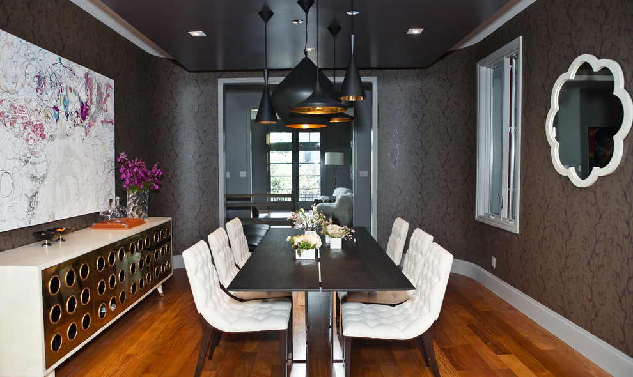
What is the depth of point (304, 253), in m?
2.920
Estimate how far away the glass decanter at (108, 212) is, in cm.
373.4
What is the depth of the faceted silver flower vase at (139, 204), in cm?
419.5
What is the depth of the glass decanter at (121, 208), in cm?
387.5
